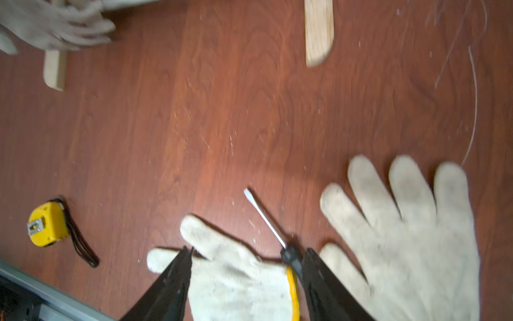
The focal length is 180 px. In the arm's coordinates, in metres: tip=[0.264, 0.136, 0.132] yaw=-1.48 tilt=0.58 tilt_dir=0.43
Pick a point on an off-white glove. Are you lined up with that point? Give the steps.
Off-white glove: pixel (239, 288)
Where the gripper would land: (271, 212)
Error right in the image ~ -0.038 m
Error up in the image ~ -0.085 m
Image right, in the arm's axes = (cos(yaw), sin(yaw)) = (cos(-1.48), sin(-1.48)) = (0.091, -0.996)
Image up, in the arm's axes = (-sin(yaw), cos(yaw)) = (0.996, 0.091)
Move = error right * image right + error up * image up = -0.038 * (0.091, -0.996) + (-0.085) * (0.996, 0.091) = (-0.088, 0.030) m
Target = tip + move = (0.264, 0.136) + (-0.088, 0.030) = (0.176, 0.166) m
Length of the move = sqrt((-0.088)**2 + 0.030**2) = 0.093 m
Lined up (within 0.02 m)? 0.093 >= 0.02, so no
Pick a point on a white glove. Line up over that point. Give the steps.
White glove: pixel (414, 246)
Where the gripper would land: (271, 212)
Error right in the image ~ 0.140 m
Error up in the image ~ -0.024 m
Image right, in the arm's axes = (cos(yaw), sin(yaw)) = (cos(-1.48), sin(-1.48)) = (0.091, -0.996)
Image up, in the arm's axes = (-sin(yaw), cos(yaw)) = (0.996, 0.091)
Move = error right * image right + error up * image up = 0.140 * (0.091, -0.996) + (-0.024) * (0.996, 0.091) = (-0.011, -0.142) m
Target = tip + move = (0.264, 0.136) + (-0.011, -0.142) = (0.253, -0.006) m
Length of the move = sqrt((-0.011)**2 + (-0.142)**2) = 0.142 m
Lined up before the move (within 0.02 m)? 0.142 >= 0.02, so no
